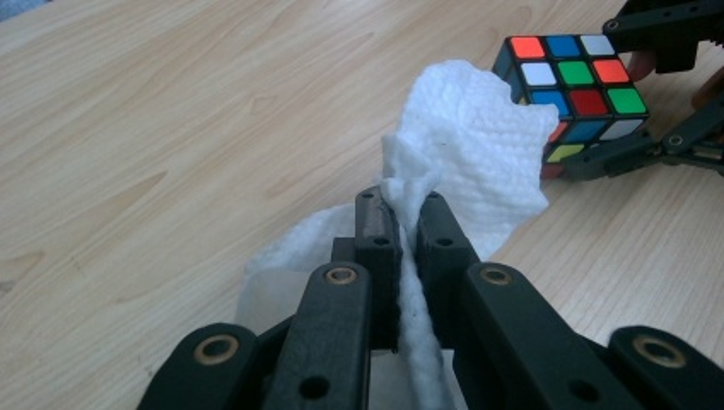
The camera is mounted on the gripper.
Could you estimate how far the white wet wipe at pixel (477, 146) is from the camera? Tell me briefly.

Estimated at 10.4cm.

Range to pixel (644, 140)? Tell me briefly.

The camera is 17.5cm from pixel (644, 140).

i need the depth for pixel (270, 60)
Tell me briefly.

26.0cm or so.

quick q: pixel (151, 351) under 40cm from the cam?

yes

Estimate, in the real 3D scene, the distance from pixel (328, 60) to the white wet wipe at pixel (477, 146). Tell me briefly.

It comes to 18.7cm.

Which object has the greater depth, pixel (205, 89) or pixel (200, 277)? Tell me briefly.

Pixel (205, 89), I'd say.

